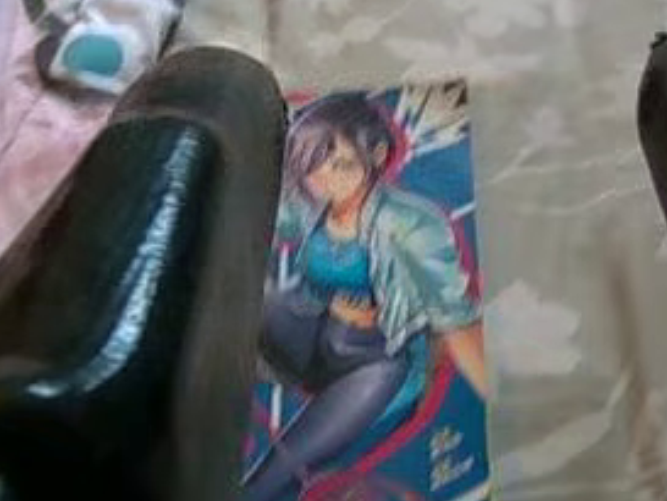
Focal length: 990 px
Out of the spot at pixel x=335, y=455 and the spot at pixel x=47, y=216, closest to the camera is the spot at pixel x=47, y=216.
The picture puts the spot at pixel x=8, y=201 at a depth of 0.396m.
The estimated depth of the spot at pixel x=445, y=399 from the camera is 0.337m.
